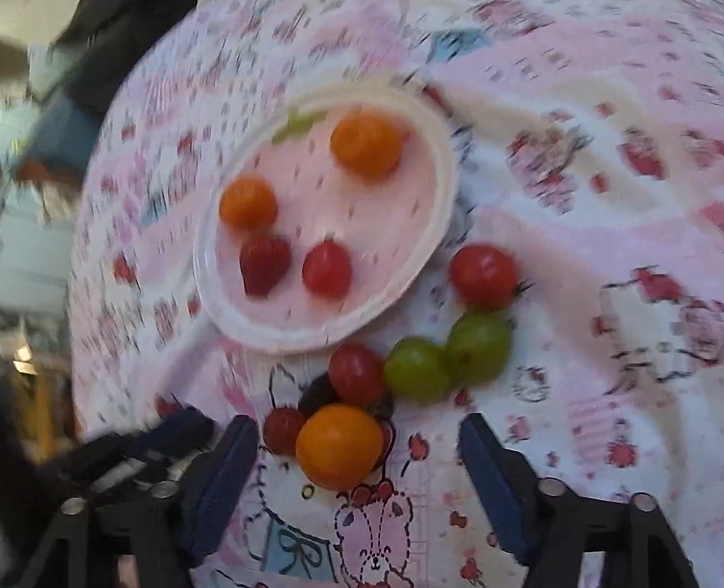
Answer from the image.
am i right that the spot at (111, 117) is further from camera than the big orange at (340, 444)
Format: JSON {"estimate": true}
